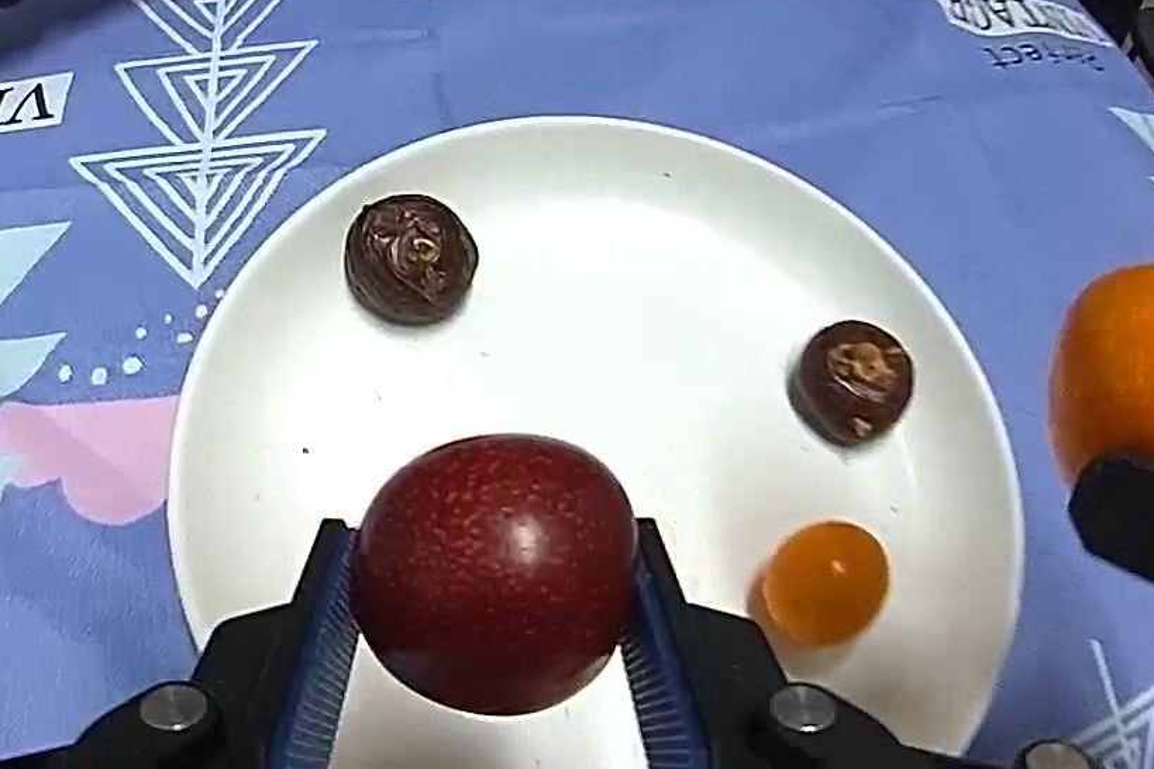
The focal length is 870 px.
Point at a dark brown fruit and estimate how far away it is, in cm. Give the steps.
Location: (413, 261)
Opposite edges: (344, 259), (476, 259)
Size in pixels = 476 - 344 = 132 px
Real size ~ 4.2 cm
Distance = focal length * real size / size in pixels = 870 * 4.2 / 132 = 27.7 cm
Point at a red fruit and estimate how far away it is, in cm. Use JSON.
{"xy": [499, 547], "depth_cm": 9.7}
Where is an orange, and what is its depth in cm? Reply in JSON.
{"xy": [1149, 362], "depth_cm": 10.2}
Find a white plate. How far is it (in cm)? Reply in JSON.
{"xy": [655, 279], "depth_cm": 29.8}
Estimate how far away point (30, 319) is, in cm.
28.2
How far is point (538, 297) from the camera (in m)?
0.291
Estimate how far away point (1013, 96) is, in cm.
37.8
